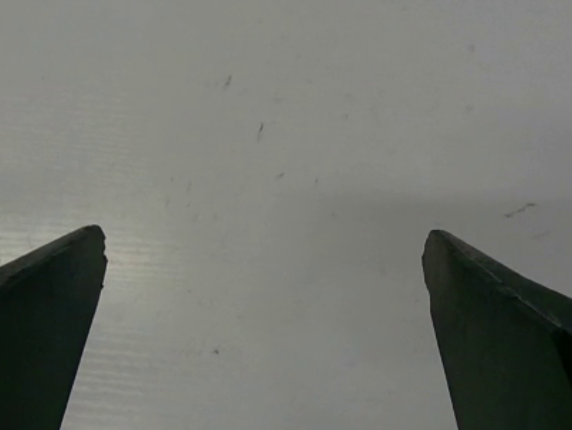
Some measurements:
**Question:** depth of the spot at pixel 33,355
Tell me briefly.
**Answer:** In camera coordinates, the spot at pixel 33,355 has a depth of 111 mm.

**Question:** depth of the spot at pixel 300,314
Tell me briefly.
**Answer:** In camera coordinates, the spot at pixel 300,314 has a depth of 292 mm.

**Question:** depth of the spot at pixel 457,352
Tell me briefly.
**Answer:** In camera coordinates, the spot at pixel 457,352 has a depth of 123 mm.

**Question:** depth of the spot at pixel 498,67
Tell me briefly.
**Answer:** In camera coordinates, the spot at pixel 498,67 has a depth of 321 mm.

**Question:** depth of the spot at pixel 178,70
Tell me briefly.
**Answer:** In camera coordinates, the spot at pixel 178,70 has a depth of 324 mm.

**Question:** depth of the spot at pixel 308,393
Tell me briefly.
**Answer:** In camera coordinates, the spot at pixel 308,393 has a depth of 284 mm.

